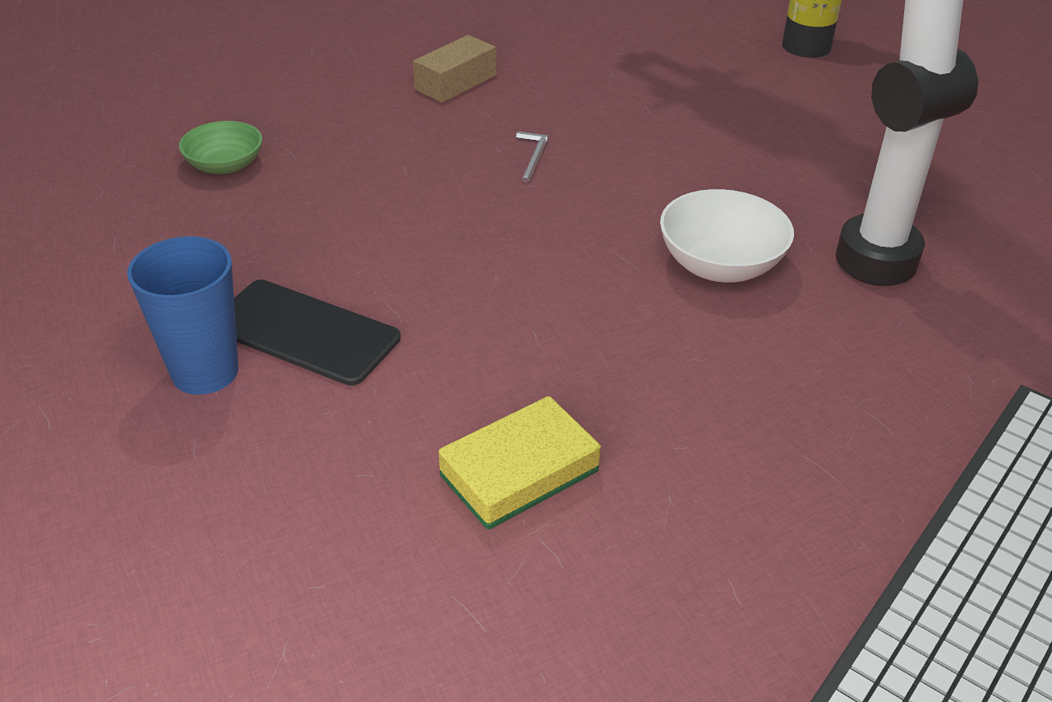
From this photo, how wide is the sponge seen at (519, 461) (centimetres)? Approximately 7.1 centimeters.
Looking at the picture, what's the actual width of the cup (centimetres)? Around 6.7 centimeters, I'd say.
Tell me which of the sponge seen at (519, 461) and the phone is more distant from the lens. The phone is the more distant one.
Next: overall length of the cup. Answer in centimetres. 12.3 centimeters or so.
Need to know how long the sponge seen at (519, 461) is before moving on. Answer in centimetres. Roughly 10.6 centimeters at its longest.
